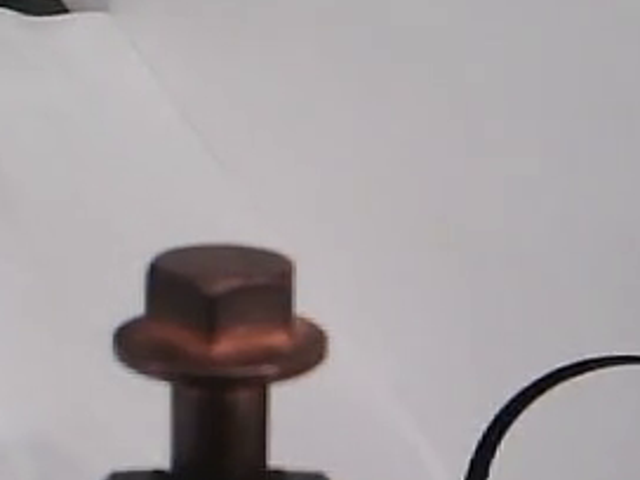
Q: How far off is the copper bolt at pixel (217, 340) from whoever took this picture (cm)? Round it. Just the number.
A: 11
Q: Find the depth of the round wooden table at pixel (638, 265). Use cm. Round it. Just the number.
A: Not in the image.
